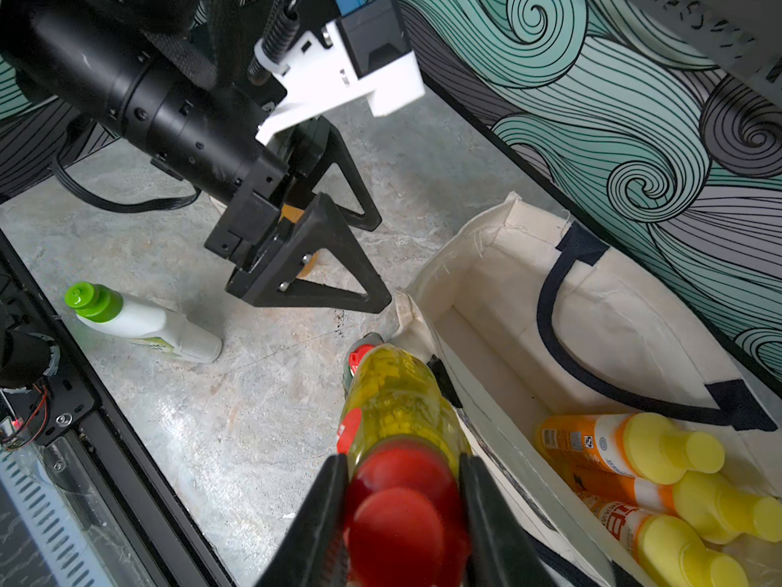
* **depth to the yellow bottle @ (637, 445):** 29.8 centimeters
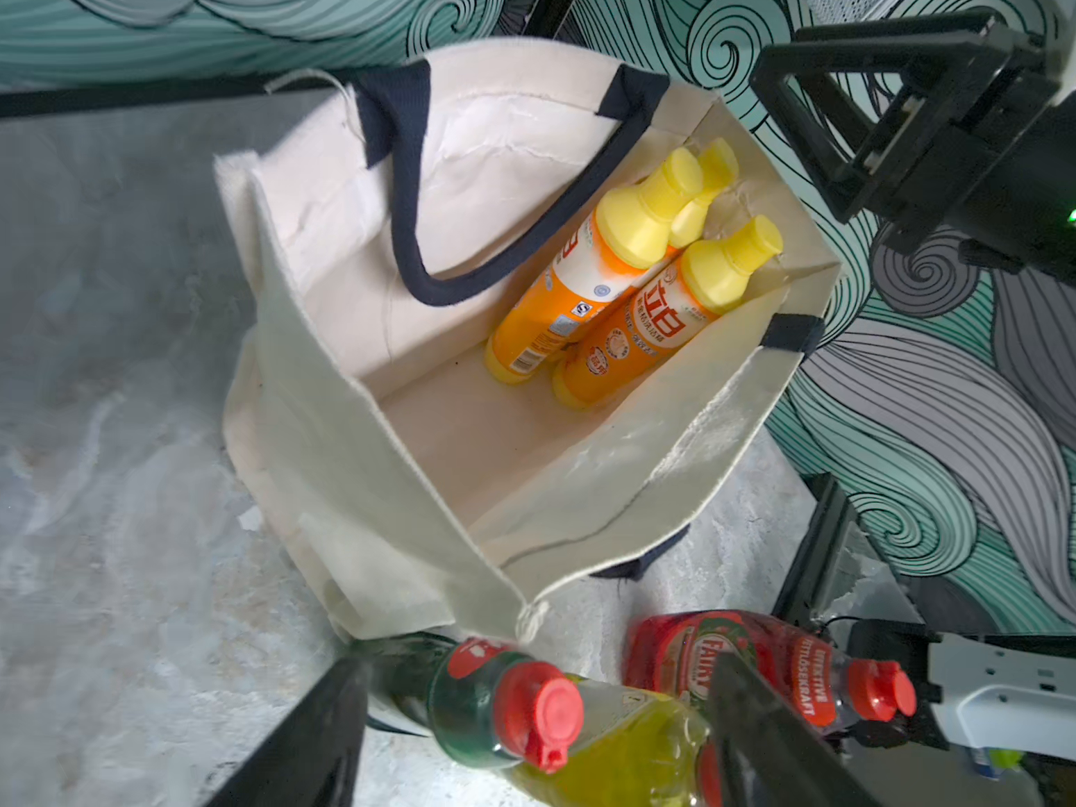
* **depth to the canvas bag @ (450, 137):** 21.8 centimeters
